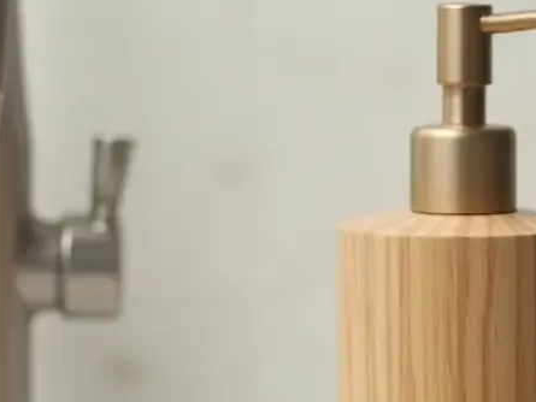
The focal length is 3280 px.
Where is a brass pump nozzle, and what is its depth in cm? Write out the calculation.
Pixel: (464, 129)
Edge pixels: (446, 213), (490, 6)
Size in pixels = sqrt((490 - 446)^2 + (213 - 6)^2) = 212 px
Real size: about 6.4 cm
Depth = focal length * real size / size in pixels = 3280 * 6.4 / 212 = 99.0 cm
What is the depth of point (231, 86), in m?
1.23
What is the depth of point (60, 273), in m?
1.17
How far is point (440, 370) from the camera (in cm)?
97.0
